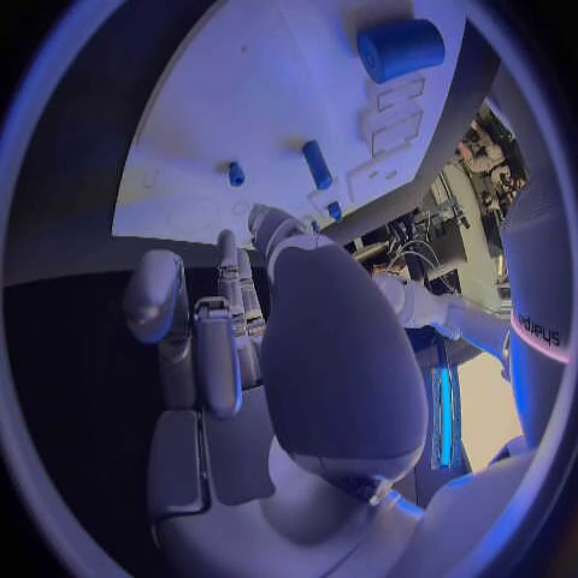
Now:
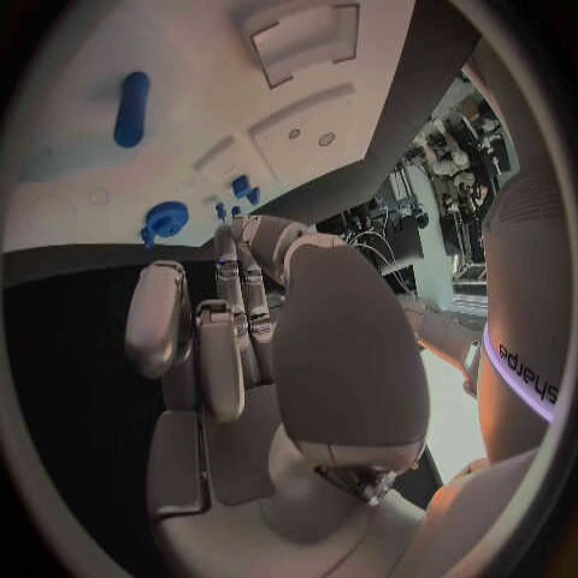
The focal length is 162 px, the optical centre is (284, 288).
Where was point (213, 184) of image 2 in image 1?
[315, 208]
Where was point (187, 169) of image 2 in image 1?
[303, 196]
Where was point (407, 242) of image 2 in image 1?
[450, 246]
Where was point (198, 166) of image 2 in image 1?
[310, 196]
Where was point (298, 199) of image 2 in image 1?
[361, 215]
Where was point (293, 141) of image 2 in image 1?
[371, 178]
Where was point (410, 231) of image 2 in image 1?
[452, 234]
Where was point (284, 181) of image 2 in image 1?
[357, 203]
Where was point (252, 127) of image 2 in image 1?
[350, 171]
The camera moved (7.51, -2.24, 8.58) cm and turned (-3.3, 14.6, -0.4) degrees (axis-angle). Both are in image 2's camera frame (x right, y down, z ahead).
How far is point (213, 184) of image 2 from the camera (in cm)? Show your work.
Same point in image 1: (315, 208)
Lens distortion: too large to triangulate
Estimated depth ≈ 18.1 cm
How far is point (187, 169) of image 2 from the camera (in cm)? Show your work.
Same point in image 1: (303, 196)
Lens distortion: too large to triangulate
Estimated depth ≈ 13.5 cm
